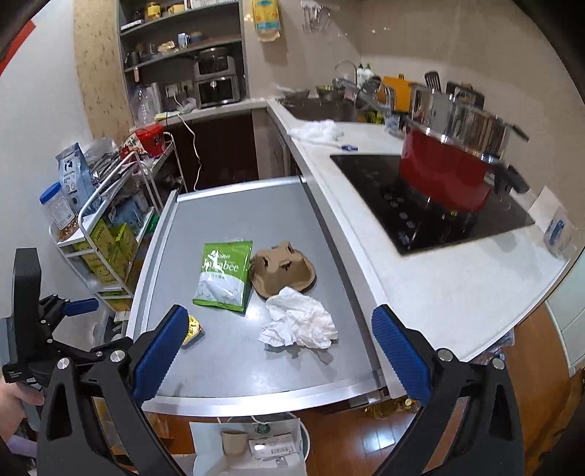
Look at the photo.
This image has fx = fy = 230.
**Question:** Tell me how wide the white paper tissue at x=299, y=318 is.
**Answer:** 9.1 cm

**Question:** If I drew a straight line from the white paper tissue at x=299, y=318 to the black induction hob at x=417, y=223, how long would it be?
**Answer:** 21.5 cm

